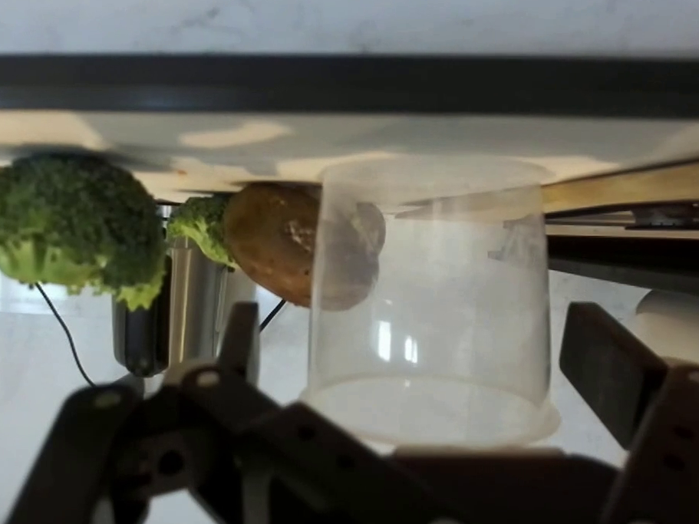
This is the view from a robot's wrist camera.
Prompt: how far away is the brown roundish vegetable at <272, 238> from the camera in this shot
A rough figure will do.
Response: 19 cm from the camera.

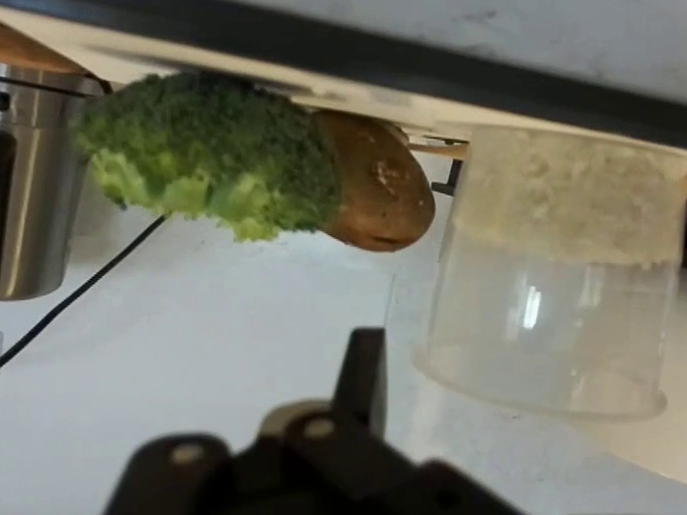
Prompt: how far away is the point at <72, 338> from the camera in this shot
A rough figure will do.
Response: 80 cm from the camera.

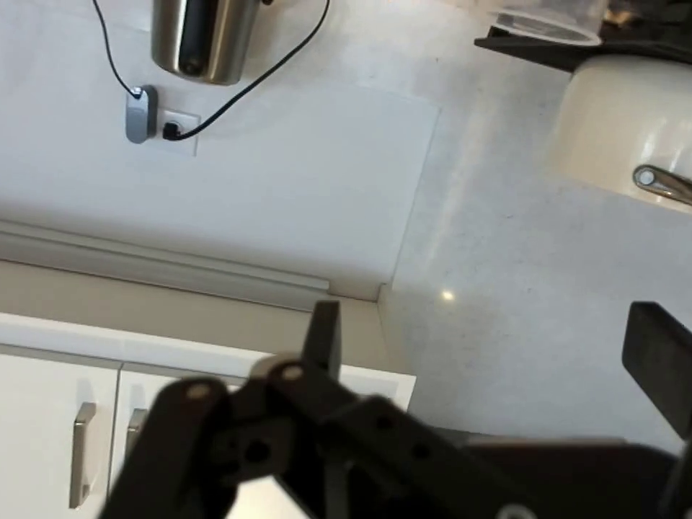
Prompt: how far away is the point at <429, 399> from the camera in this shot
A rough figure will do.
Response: 112 cm from the camera.

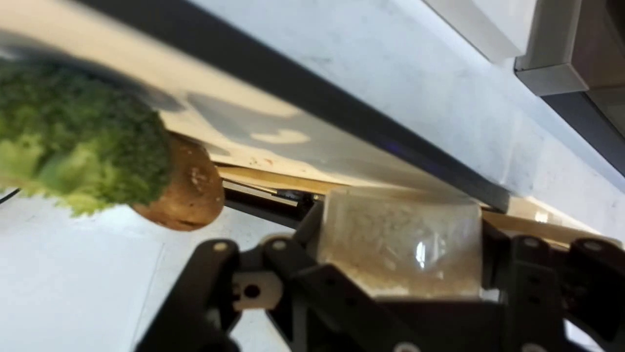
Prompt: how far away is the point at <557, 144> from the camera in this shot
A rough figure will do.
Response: 19 cm from the camera.

